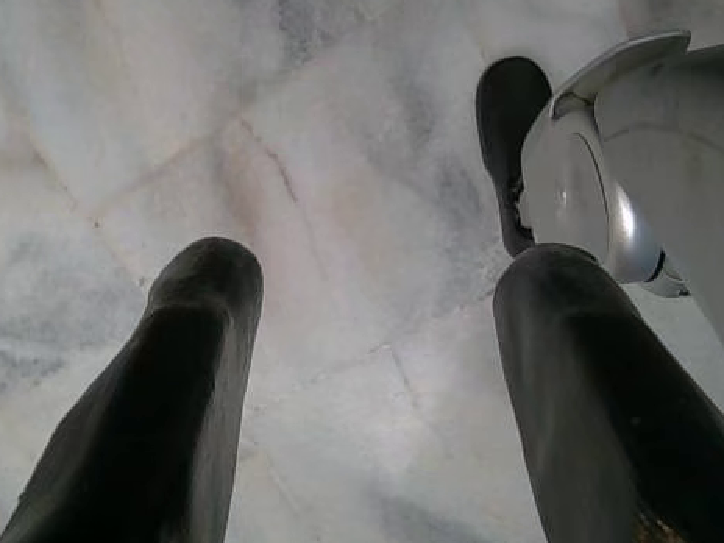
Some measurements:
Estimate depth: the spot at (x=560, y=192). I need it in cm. 31.5 cm
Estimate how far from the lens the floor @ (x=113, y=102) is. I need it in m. 0.600 m
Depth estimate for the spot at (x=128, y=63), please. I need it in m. 0.588 m
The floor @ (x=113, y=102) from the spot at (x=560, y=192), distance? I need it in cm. 46.5 cm
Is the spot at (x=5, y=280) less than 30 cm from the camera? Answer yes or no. no
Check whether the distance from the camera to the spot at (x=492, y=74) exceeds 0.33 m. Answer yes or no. yes
